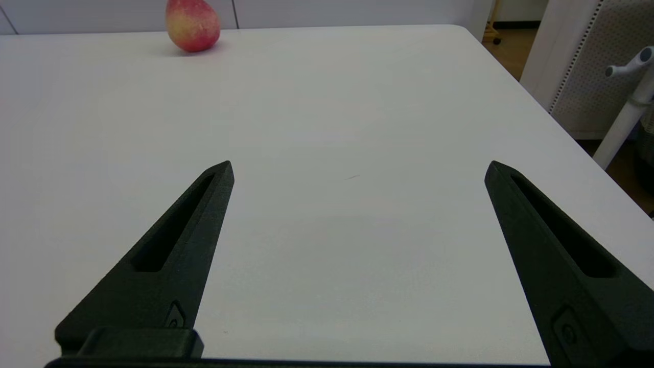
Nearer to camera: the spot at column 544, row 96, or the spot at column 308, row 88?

spot at column 308, row 88

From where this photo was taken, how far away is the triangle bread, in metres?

No triangle bread visible

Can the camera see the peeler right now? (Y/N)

N

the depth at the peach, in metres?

0.497

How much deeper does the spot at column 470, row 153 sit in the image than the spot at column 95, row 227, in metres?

0.069

